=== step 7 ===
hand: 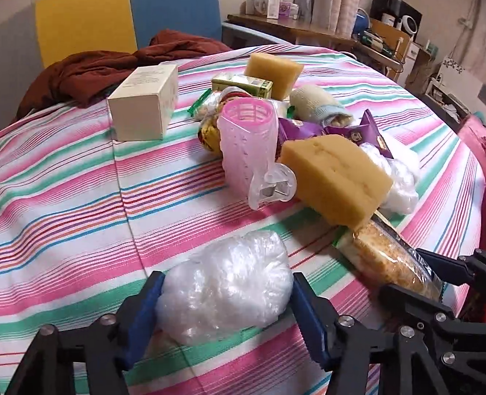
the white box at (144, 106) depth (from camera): 18 cm
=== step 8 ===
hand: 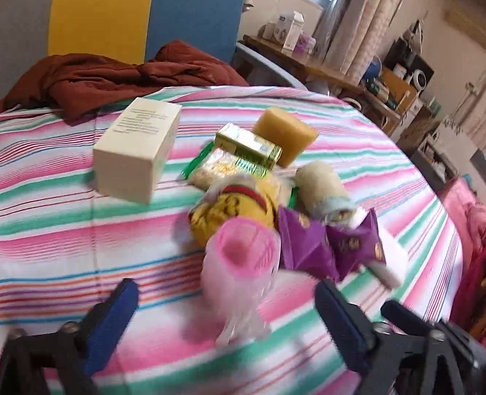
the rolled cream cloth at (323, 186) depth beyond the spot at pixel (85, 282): 10 cm
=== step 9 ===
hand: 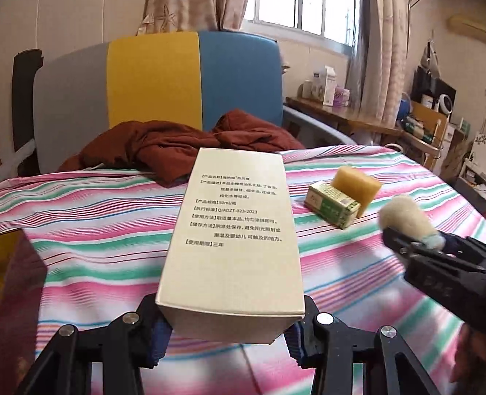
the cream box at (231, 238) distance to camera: 9 cm
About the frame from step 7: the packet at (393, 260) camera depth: 12 cm
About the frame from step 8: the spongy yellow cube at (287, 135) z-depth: 26 cm
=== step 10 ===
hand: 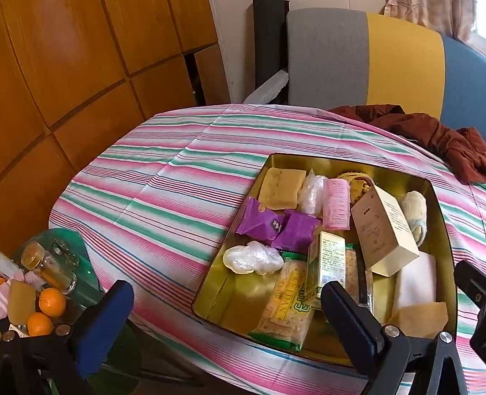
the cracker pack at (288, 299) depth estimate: 21 cm
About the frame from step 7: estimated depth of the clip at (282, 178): 13 cm
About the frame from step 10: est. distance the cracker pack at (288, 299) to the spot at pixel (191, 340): 12 cm
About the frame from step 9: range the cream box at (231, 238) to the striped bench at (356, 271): 19 cm
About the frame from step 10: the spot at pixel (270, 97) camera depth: 79 cm
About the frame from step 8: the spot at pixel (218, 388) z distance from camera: 10 cm
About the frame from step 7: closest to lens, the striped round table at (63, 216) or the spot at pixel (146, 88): the striped round table at (63, 216)
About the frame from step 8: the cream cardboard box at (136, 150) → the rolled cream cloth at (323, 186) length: 17 cm
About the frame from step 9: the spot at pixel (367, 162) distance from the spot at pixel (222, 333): 54 cm
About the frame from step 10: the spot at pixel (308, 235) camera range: 26 cm
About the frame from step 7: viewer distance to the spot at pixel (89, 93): 24 cm
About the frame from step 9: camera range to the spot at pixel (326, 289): 19 cm
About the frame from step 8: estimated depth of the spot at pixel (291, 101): 45 cm
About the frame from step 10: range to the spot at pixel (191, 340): 21 cm
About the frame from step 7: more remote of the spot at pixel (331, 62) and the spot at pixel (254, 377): the spot at pixel (331, 62)
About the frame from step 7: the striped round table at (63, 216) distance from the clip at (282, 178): 16 cm
